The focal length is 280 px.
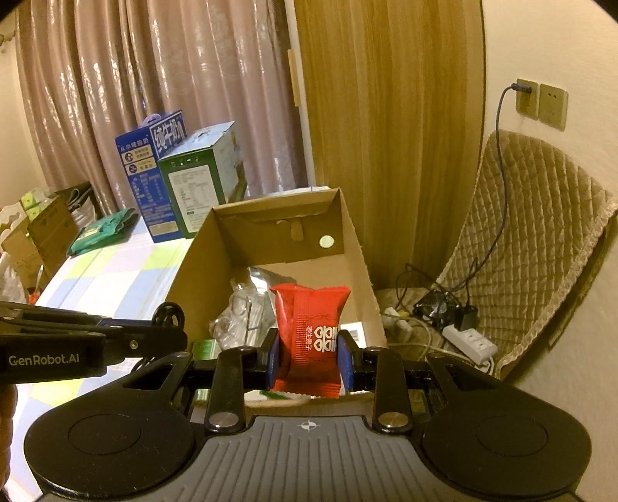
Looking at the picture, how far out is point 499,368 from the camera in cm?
54.8

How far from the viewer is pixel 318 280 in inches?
18.84

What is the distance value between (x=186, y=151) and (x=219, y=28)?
1114 millimetres

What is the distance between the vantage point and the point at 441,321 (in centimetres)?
73.1

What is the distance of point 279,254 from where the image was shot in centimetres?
51.2

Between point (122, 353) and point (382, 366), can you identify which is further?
point (122, 353)

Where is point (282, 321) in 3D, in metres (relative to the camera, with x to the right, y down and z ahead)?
(-0.013, 0.027, 0.143)

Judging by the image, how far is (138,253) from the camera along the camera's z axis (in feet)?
2.053

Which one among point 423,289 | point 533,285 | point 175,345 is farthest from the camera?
point 423,289

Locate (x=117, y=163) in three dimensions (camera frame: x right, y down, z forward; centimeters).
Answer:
(-116.1, -63.4, 140.0)

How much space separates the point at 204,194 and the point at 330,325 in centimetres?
52.0

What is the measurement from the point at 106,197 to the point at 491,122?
1.979 meters

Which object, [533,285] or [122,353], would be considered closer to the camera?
[122,353]

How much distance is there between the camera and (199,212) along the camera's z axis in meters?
0.598

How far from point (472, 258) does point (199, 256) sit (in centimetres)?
69.7

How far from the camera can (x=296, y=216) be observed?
1.518 feet

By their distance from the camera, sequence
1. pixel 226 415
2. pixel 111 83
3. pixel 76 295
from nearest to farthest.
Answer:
pixel 226 415 → pixel 76 295 → pixel 111 83

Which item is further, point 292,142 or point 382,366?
point 292,142

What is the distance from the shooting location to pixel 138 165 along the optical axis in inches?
20.48

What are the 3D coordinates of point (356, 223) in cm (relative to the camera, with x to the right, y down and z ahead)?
(14.4, -13.3, 84.5)

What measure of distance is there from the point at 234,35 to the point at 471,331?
1610mm

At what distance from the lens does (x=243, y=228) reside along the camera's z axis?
18.69 inches

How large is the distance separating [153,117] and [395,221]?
2.410 feet
